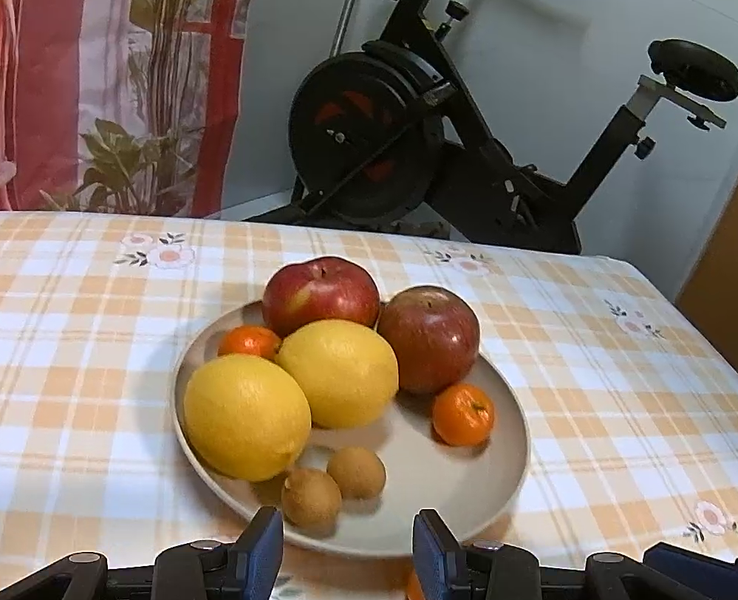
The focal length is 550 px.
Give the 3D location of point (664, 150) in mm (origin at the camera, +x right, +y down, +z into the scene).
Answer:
(742, -405, 1227)

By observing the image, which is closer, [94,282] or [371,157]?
[94,282]

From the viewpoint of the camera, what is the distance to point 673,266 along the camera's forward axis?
1.31 meters

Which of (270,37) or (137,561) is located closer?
(137,561)

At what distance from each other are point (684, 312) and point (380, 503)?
0.76 meters

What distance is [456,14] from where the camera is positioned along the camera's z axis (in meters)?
1.17

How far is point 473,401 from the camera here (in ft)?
0.98

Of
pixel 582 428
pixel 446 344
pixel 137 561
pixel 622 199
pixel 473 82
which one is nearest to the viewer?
pixel 137 561

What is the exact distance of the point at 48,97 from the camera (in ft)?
2.06

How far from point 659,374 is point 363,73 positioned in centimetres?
112.3

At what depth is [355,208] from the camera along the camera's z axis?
151.2 centimetres

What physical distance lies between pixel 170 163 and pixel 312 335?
0.77 meters

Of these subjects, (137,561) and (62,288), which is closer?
(137,561)

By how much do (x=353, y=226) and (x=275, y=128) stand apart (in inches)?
15.48

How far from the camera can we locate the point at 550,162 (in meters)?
1.42

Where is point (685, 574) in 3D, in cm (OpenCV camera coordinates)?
(14.2, 11.3, 19.1)

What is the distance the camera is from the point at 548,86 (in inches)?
53.38

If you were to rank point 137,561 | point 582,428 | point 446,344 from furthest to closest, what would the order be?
point 582,428 → point 446,344 → point 137,561

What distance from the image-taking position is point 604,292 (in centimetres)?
54.9

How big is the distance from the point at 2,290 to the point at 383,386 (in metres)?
0.28

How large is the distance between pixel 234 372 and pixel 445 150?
1183mm

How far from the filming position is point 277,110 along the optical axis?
1572 millimetres

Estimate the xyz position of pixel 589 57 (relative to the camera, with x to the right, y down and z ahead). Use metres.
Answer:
(0.568, -0.651, 1.265)
